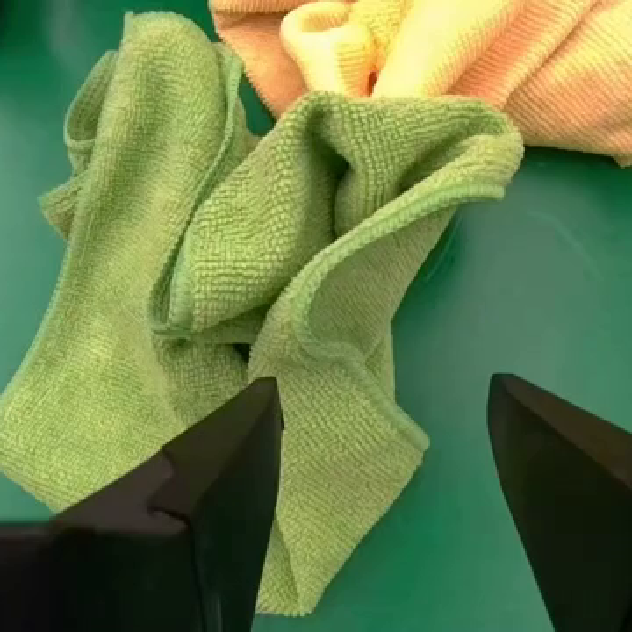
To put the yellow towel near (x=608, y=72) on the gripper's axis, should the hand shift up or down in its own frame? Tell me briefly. It's up in the gripper's frame.
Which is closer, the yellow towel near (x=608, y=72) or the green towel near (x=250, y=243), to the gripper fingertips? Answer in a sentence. Comparing distances from the fingertips to the yellow towel near (x=608, y=72) and to the green towel near (x=250, y=243), the shorter one belongs to the green towel.
